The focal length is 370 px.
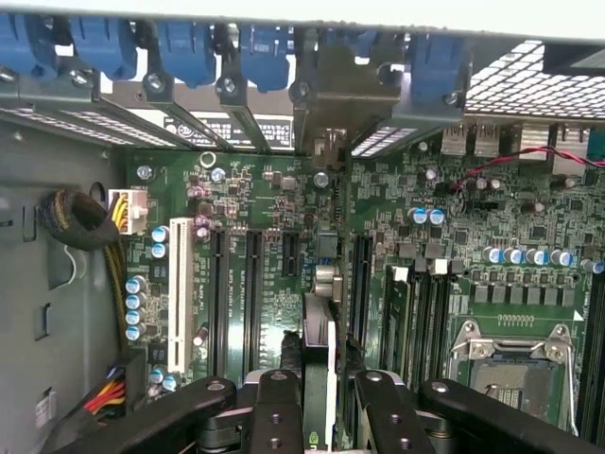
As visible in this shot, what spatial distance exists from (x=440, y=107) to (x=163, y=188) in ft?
0.525

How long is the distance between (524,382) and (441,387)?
16.2cm

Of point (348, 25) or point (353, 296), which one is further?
point (353, 296)

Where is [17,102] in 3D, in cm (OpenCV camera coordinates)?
(-8.3, -3.8, 10.7)

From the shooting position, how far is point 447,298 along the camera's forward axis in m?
0.213

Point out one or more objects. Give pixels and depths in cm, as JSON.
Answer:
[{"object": "CPU socket", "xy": [510, 354], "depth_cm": 22.1}, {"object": "metal bracket", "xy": [346, 96], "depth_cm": 10.2}, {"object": "motherboard", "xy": [245, 203], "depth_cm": 21.3}, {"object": "blue latches", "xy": [179, 48], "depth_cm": 8.7}, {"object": "gpu", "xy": [319, 340], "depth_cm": 13.2}]

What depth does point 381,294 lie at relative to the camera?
21.8 centimetres

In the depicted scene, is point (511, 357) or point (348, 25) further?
point (511, 357)

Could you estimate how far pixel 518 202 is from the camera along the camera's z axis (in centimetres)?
21.5

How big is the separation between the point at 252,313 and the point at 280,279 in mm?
26

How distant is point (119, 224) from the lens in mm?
183

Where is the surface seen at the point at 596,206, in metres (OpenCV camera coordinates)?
(0.173, -0.015, 0.216)

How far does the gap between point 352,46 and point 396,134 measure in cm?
4.4

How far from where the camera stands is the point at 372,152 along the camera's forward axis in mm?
186

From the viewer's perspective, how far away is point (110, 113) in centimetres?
11.6

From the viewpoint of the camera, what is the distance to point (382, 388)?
100 mm

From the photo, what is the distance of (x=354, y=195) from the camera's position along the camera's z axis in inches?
8.41
